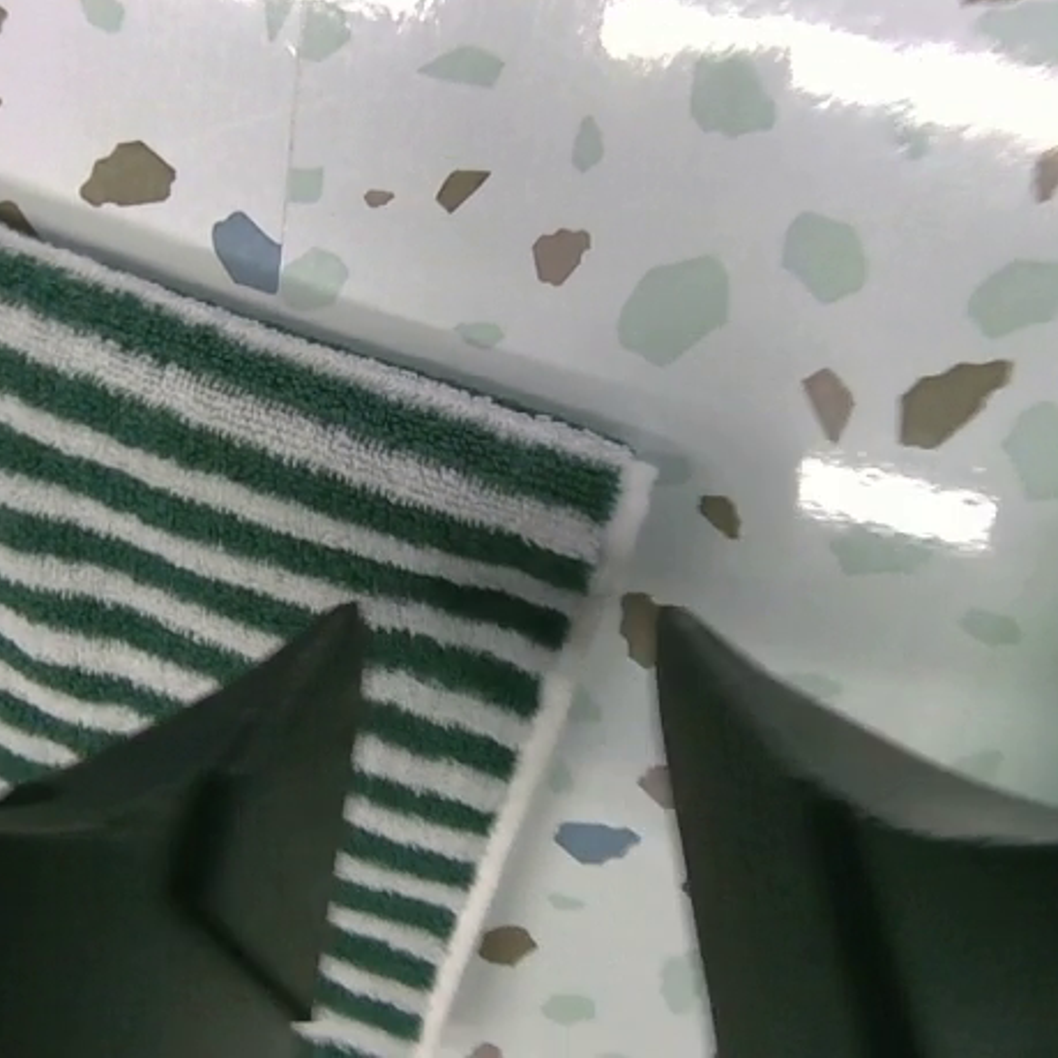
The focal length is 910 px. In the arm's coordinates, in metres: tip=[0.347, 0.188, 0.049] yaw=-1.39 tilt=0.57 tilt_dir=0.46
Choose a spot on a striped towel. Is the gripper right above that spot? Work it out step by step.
Striped towel: pixel (61, 487)
Where the gripper would land: (528, 578)
Gap right in the picture: about -0.091 m
Gap up in the picture: about 0.015 m
Picture right, in the arm's axes = (cos(yaw), sin(yaw)) = (cos(-1.39), sin(-1.39)) = (0.180, -0.984)
Picture up, in the arm's axes = (-sin(yaw), cos(yaw)) = (0.984, 0.180)
Move = gap right * picture right + gap up * picture up = -0.091 * (0.180, -0.984) + 0.015 * (0.984, 0.180) = (-0.002, 0.092) m
New position = tip + move = (0.347, 0.188) + (-0.002, 0.092) = (0.345, 0.280) m
Length of the move = sqrt((-0.002)^2 + 0.092^2) = 0.092 m
Lined up (within 0.02 m)? 0.092 >= 0.02, so no
